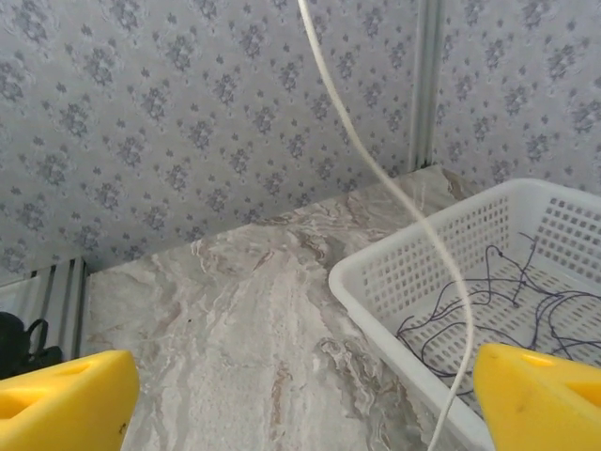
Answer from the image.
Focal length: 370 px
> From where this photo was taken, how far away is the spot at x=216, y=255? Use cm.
60.3
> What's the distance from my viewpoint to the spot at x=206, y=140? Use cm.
63.4
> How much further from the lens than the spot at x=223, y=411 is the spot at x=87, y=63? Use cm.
13.7
